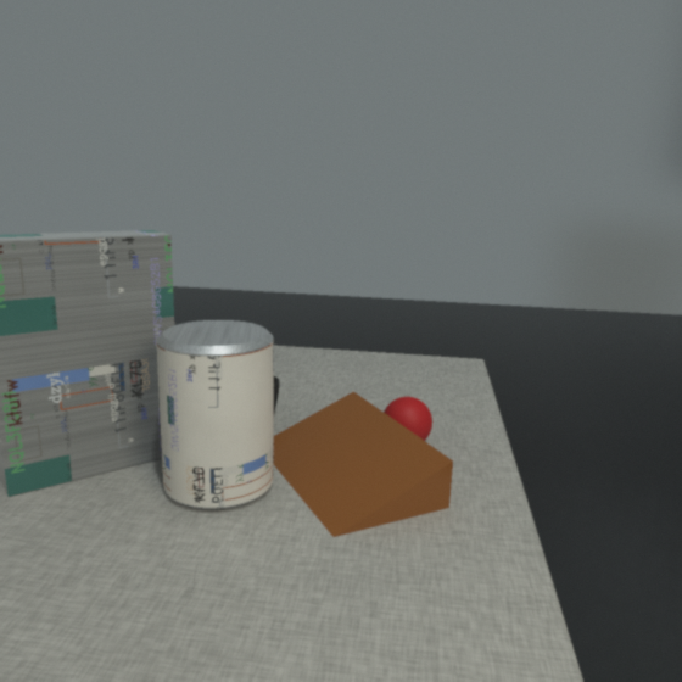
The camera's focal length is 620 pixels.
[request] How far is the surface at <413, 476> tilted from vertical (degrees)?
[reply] 68
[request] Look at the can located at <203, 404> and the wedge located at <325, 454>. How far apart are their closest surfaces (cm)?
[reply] 1
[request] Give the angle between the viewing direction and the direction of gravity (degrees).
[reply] 75
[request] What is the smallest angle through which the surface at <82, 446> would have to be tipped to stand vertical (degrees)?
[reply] 0
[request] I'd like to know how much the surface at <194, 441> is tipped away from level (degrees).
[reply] 90
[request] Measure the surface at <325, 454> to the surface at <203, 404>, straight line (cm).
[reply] 11
